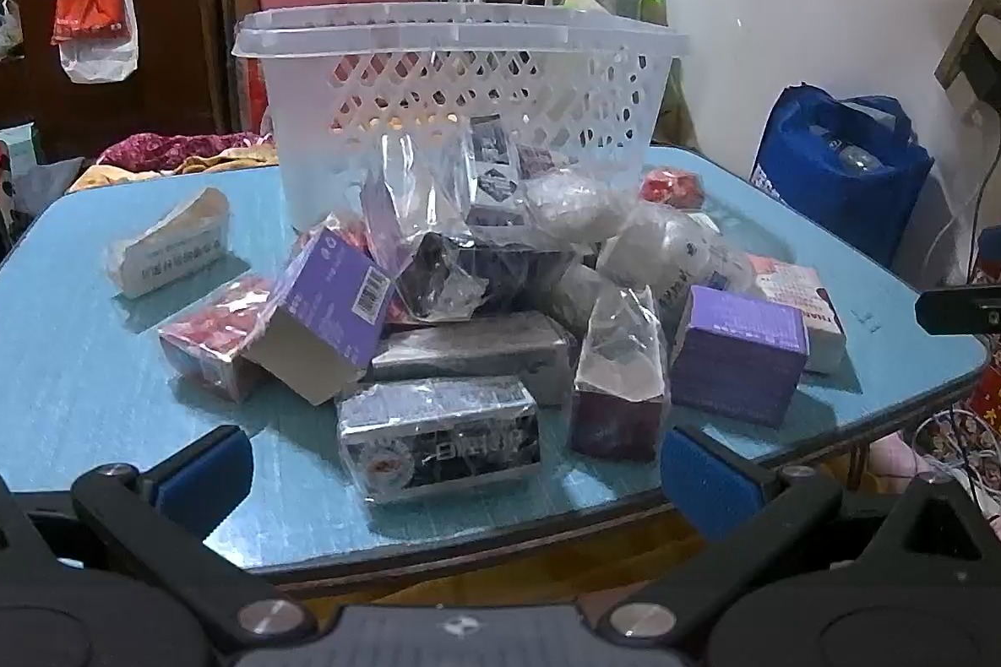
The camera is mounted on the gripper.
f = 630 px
Q: Horizontally, relative to the white carton at (173, 246), is the dark wrapped box at (439, 441) left or right in the picture?
1) right 2) left
A: 1) right
Q: hey, quick one: if someone slid the dark wrapped box at (439, 441) over to the white carton at (173, 246), would it be getting closer to the camera or farther from it?
1) farther 2) closer
A: 1) farther
Q: If the gripper fingers can only open to 9.3 cm, is the dark wrapped box at (439, 441) too wide to fit between them?
1) No 2) Yes
A: 1) No
Q: Which way, up or down in the image, would the dark wrapped box at (439, 441) have to slide to end up at the white carton at (173, 246)?
1) up 2) down
A: 1) up
